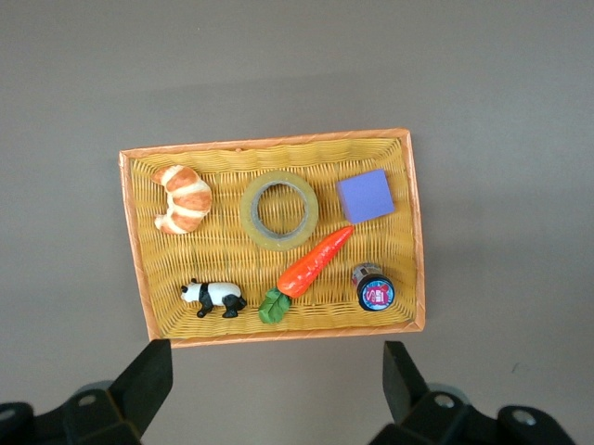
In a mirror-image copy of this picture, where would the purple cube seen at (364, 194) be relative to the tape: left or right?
left
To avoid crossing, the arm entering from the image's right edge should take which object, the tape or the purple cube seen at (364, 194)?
the purple cube
